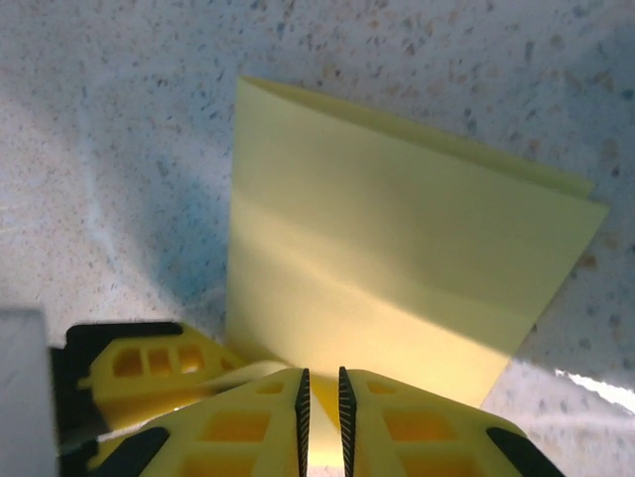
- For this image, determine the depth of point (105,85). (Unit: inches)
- ~6.7in.
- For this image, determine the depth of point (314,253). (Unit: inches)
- ~4.9in.
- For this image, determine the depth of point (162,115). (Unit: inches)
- ~6.0in.
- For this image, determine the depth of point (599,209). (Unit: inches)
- ~3.0in.
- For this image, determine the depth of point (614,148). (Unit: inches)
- ~2.9in.
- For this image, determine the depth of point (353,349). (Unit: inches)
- ~5.0in.
